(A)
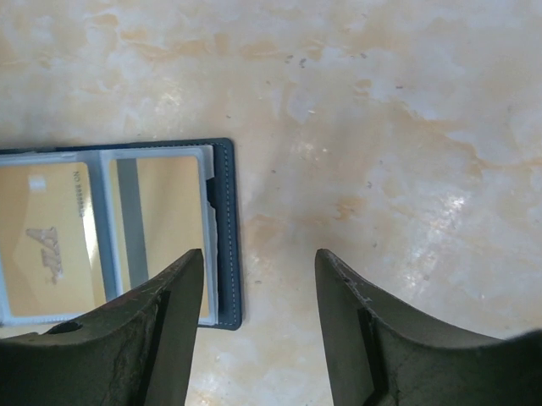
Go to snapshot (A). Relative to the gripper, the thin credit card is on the left.
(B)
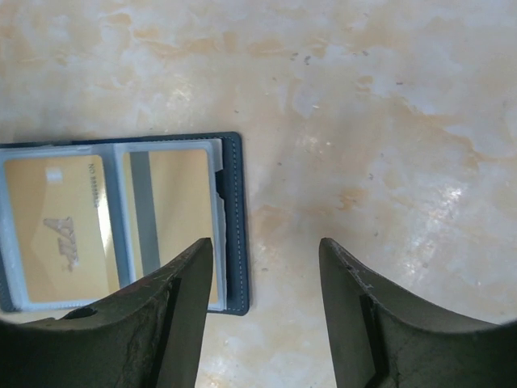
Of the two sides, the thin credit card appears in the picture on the left.
